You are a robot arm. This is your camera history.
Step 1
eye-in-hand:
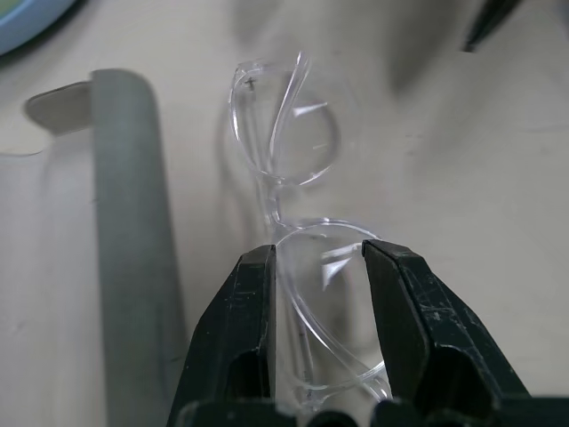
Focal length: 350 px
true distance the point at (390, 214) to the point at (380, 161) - 21 mm
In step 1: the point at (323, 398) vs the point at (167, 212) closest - the point at (323, 398)
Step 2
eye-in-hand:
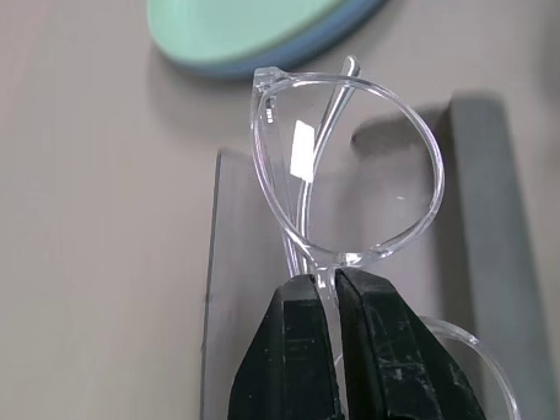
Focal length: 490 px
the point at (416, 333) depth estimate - 72 mm
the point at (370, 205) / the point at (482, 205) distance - 40 mm
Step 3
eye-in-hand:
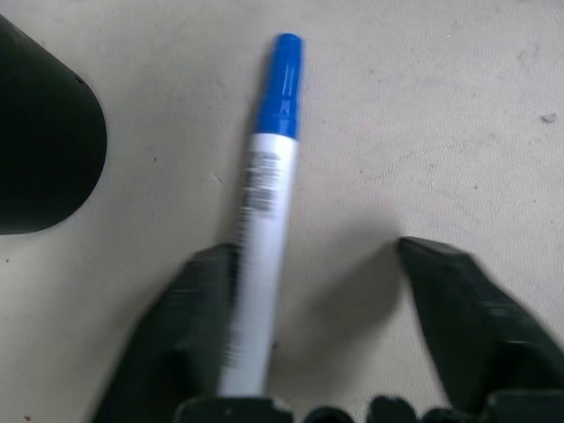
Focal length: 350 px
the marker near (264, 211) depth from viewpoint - 100 mm
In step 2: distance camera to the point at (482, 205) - 170 mm
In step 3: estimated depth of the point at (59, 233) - 116 mm
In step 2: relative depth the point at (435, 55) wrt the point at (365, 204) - 38 mm
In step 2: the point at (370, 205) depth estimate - 186 mm
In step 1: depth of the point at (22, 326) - 150 mm
